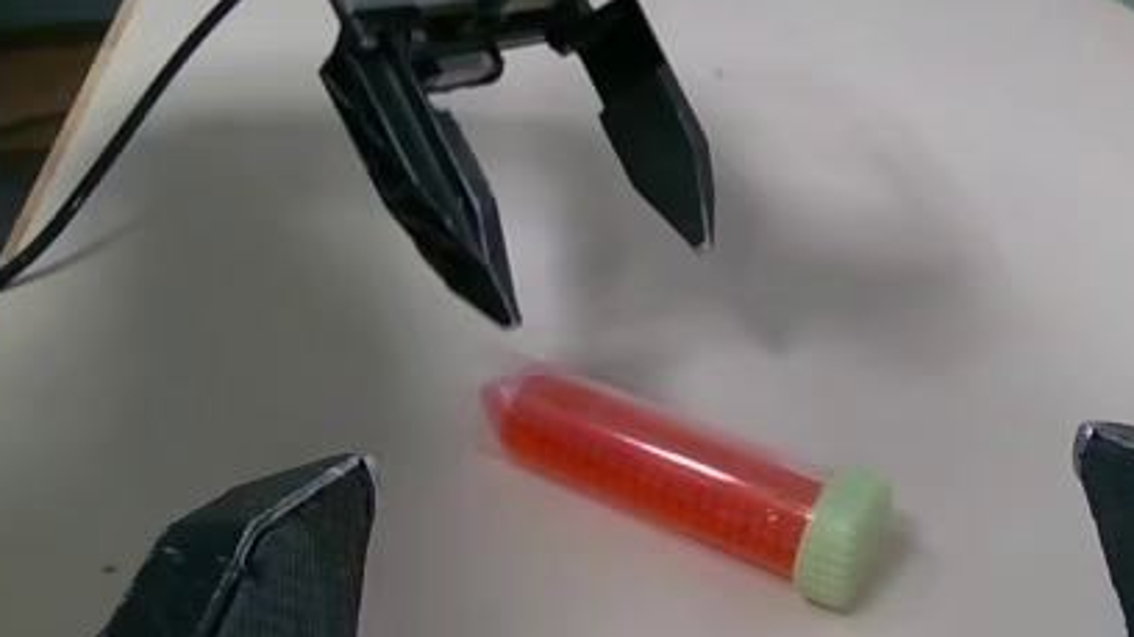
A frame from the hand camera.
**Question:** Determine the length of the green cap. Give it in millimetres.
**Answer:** About 33 millimeters.

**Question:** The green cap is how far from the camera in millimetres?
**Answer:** About 249 millimeters.

